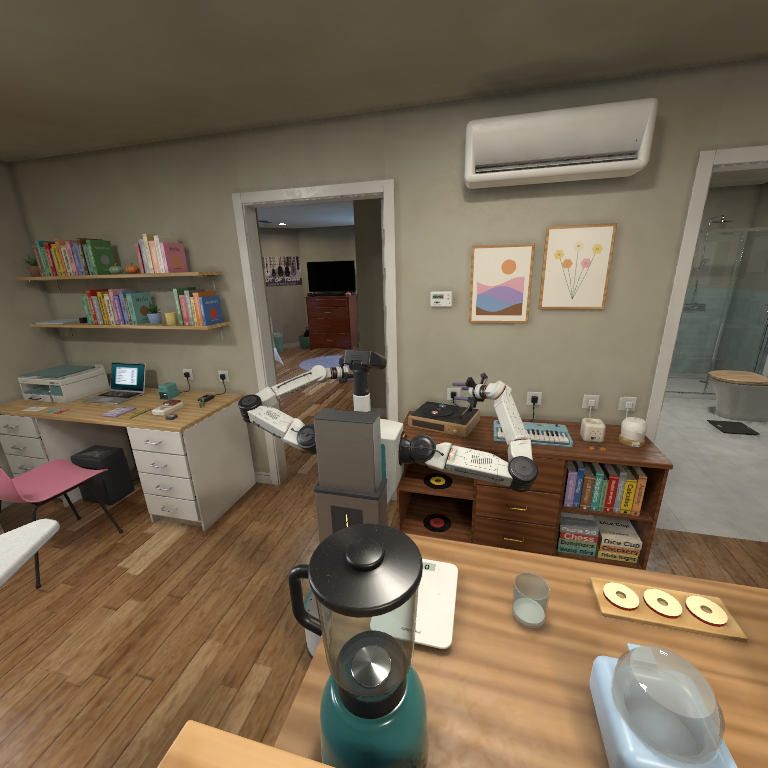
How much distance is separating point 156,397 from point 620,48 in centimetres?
326.0

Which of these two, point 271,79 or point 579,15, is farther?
point 271,79

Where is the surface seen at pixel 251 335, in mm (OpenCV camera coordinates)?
(-931, -341, 2592)

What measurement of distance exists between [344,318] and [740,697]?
713.9 cm

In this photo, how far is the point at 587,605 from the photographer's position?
2.685 feet

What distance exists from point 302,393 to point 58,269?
2913 millimetres

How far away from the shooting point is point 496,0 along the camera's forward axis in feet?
3.874

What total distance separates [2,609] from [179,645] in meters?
1.059

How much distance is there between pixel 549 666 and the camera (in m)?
0.697

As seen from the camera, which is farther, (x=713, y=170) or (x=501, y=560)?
(x=713, y=170)

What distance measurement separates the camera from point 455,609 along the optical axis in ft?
2.685

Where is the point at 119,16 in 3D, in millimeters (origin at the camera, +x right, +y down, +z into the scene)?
(-862, -1198, 1202)

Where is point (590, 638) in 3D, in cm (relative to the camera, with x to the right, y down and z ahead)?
(41.8, 51.5, 74.7)

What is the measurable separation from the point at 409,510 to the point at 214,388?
5.640ft

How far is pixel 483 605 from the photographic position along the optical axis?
0.826 metres

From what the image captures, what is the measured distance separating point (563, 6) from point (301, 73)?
1.020m

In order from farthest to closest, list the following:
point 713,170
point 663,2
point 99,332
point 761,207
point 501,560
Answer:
1. point 761,207
2. point 99,332
3. point 713,170
4. point 663,2
5. point 501,560

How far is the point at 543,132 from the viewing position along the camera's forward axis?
1.675 m

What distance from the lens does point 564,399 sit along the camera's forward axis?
2199mm

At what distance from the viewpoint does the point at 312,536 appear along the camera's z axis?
2371 mm

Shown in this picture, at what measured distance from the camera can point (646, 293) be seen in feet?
6.339

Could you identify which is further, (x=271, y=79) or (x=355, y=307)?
(x=355, y=307)

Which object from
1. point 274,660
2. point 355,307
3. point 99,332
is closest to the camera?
point 274,660
